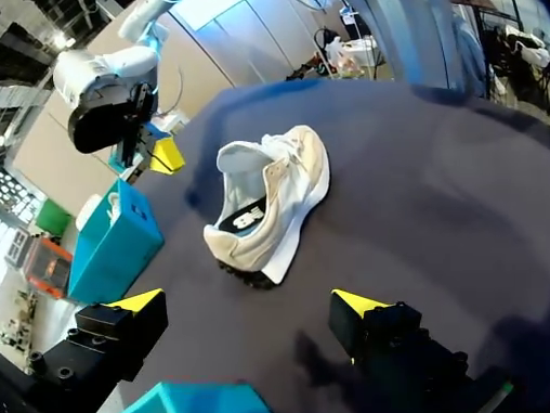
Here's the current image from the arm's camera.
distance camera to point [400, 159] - 324 mm.
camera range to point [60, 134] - 1508 mm.
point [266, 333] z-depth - 276 mm.
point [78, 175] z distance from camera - 1825 mm.
